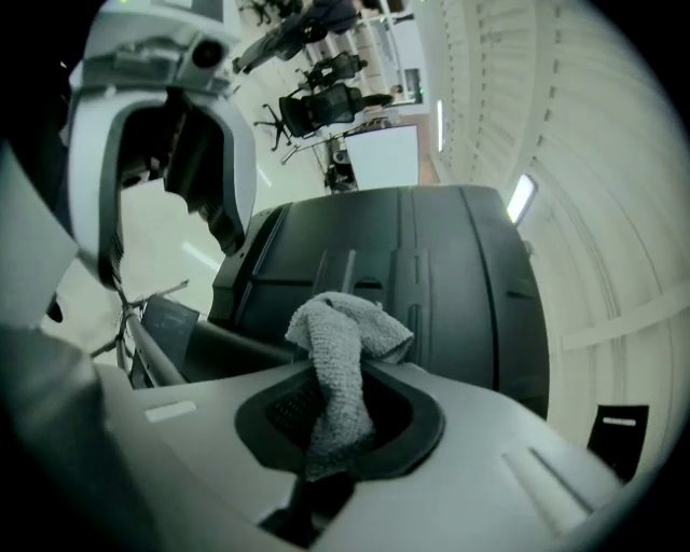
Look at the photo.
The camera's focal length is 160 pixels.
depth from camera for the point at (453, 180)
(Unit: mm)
about 3051mm
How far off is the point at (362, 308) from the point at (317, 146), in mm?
about 3635mm
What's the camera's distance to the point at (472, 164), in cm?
about 217.3cm
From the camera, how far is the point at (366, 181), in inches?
about 87.0in
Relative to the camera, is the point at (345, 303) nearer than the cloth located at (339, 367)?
no
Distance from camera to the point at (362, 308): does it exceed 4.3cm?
yes
